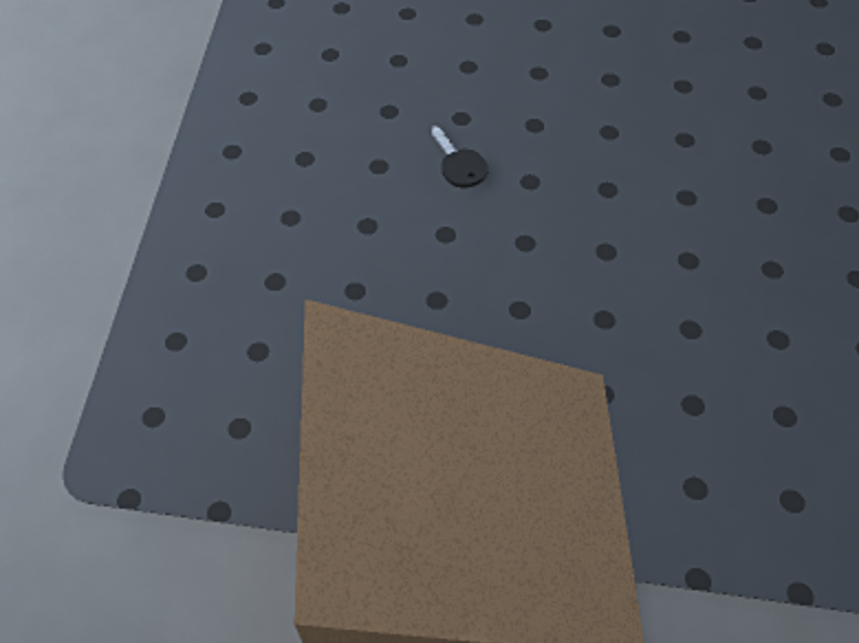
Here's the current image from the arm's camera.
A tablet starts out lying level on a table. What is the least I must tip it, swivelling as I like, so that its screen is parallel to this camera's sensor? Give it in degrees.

About 32°

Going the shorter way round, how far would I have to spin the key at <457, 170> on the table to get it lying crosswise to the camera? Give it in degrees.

About 61°

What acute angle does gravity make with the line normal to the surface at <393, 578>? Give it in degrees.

About 27°

